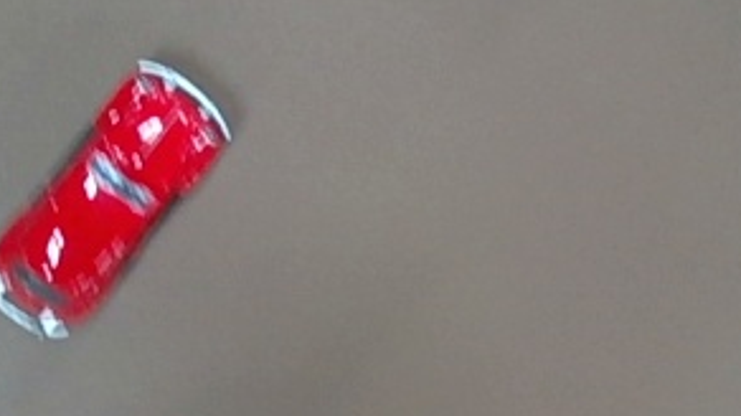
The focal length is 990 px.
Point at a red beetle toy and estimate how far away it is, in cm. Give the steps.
Location: (105, 199)
Edge pixels: (15, 318), (196, 86)
Size in pixels = sqrt((196 - 15)^2 + (318 - 86)^2) = 294 px
Actual size: about 12.2 cm
Distance = focal length * actual size / size in pixels = 990 * 12.2 / 294 = 41.1 cm
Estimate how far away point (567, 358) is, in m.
0.44
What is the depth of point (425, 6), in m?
0.39
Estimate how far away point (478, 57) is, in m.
0.40
